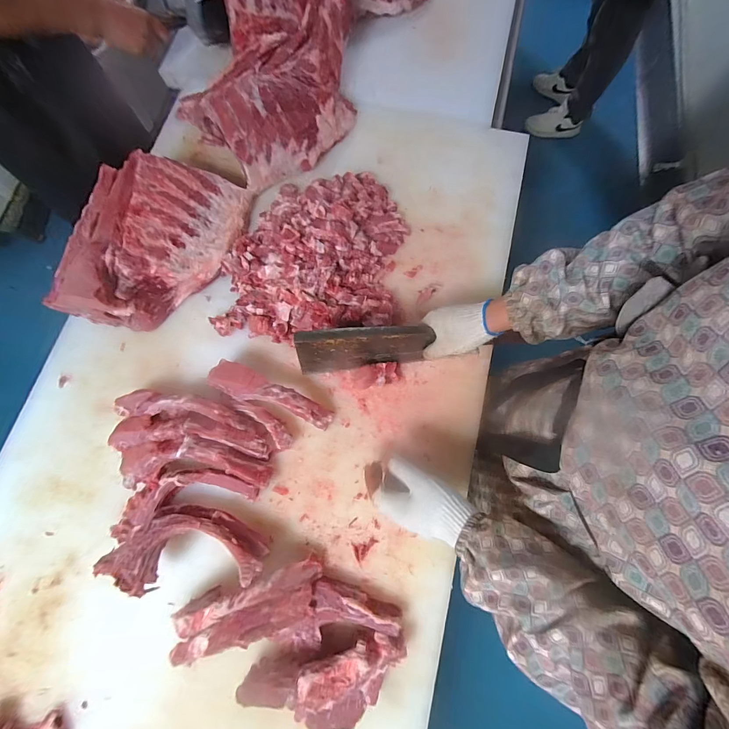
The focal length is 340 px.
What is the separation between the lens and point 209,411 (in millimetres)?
542

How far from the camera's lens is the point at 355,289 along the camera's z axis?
2.045ft

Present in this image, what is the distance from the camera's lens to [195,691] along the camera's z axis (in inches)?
19.95

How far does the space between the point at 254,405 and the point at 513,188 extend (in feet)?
2.173

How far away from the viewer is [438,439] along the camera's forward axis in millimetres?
584

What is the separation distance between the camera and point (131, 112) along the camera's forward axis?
880 millimetres

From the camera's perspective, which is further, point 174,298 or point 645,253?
point 174,298

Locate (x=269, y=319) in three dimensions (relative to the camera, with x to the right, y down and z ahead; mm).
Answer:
(-174, -82, 616)

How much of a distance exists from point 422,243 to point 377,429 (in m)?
0.381

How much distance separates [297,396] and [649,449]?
44.6 cm

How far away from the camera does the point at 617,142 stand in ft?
5.627

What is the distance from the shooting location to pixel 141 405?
0.547 meters

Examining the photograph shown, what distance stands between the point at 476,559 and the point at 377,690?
286 mm

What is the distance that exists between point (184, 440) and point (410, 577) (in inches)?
16.42

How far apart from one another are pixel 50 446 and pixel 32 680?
0.341 metres

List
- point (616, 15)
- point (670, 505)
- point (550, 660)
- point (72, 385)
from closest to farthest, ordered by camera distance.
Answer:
point (670, 505)
point (550, 660)
point (72, 385)
point (616, 15)

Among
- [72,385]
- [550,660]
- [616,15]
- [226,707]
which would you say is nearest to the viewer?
[550,660]

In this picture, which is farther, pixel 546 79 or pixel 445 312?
pixel 546 79

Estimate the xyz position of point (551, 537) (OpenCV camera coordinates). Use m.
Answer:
(0.230, 0.213, 0.413)

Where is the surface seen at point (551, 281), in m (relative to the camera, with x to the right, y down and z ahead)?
(0.235, -0.104, 0.423)

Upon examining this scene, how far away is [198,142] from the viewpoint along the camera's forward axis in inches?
29.57

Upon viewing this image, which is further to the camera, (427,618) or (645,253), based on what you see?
(427,618)

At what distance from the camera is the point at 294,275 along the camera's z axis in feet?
2.022
